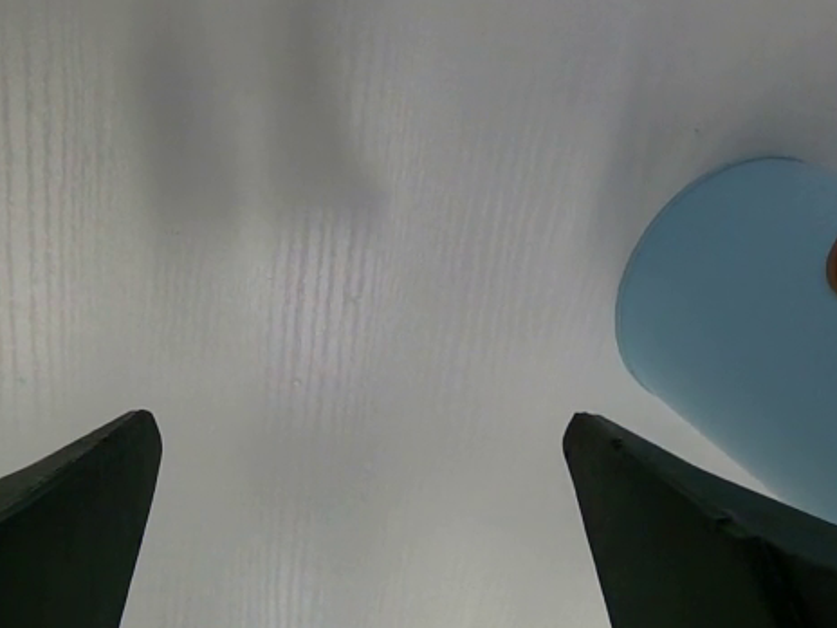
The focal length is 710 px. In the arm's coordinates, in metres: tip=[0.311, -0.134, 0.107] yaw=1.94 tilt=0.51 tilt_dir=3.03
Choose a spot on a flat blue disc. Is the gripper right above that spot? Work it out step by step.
Flat blue disc: pixel (771, 354)
Where the gripper would land: (296, 282)
Error right in the picture ≈ 0.128 m
Error up in the picture ≈ -0.007 m
Picture right, in the arm's axes = (cos(yaw), sin(yaw)) = (cos(1.94), sin(1.94)) = (-0.361, 0.933)
Picture up, in the arm's axes = (-sin(yaw), cos(yaw)) = (-0.933, -0.361)
Move = error right × picture right + error up × picture up = 0.128 × (-0.361, 0.933) + (-0.007) × (-0.933, -0.361) = (-0.040, 0.122) m
Goal = tip + move = (0.311, -0.134) + (-0.040, 0.122) = (0.271, -0.012) m
Length of the move = √((-0.040)² + 0.122²) = 0.128 m
Lined up (within 0.02 m)? 0.128 ≥ 0.02, so no
